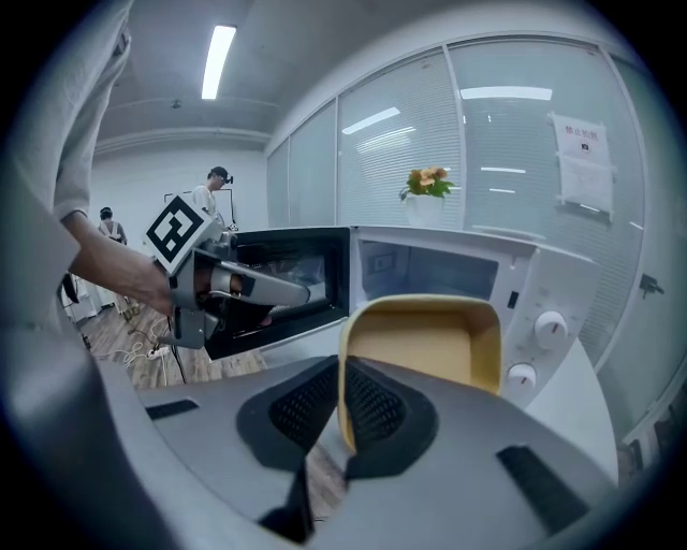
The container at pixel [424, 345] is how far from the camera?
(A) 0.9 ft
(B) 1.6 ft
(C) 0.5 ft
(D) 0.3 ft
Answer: C
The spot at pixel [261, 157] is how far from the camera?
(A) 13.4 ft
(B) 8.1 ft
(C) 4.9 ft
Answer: B
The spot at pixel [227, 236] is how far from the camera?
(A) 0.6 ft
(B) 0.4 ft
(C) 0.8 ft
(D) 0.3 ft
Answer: A
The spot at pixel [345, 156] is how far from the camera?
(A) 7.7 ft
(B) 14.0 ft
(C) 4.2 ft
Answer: C
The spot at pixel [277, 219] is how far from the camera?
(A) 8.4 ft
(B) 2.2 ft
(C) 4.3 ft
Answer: A
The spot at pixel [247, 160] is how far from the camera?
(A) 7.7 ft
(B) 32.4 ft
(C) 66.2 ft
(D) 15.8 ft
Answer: A
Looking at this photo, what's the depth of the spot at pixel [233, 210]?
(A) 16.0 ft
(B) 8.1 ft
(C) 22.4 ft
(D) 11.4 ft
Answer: B
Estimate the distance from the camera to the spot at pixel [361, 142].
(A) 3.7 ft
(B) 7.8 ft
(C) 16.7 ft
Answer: A
